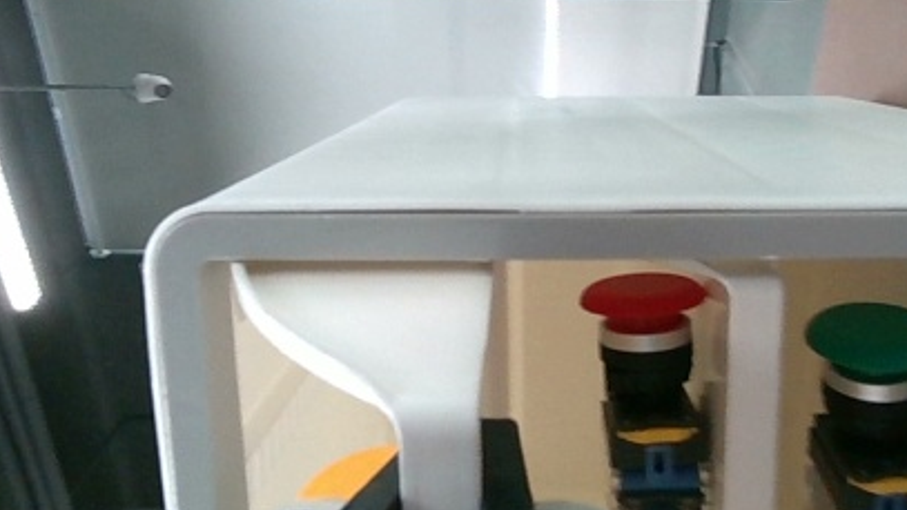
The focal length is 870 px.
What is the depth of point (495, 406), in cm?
16.9
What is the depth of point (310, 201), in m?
0.195
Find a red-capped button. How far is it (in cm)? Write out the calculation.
Pixel: (636, 301)
Opposite edges: (580, 302), (700, 302)
Size in the image = 700 - 580 = 120 px
True size ≈ 3.6 cm
Depth = focal length · true size / size in the image = 870 · 3.6 / 120 = 26.1 cm
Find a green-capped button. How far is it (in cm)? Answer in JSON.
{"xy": [874, 341], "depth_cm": 25.1}
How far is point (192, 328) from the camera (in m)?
0.194
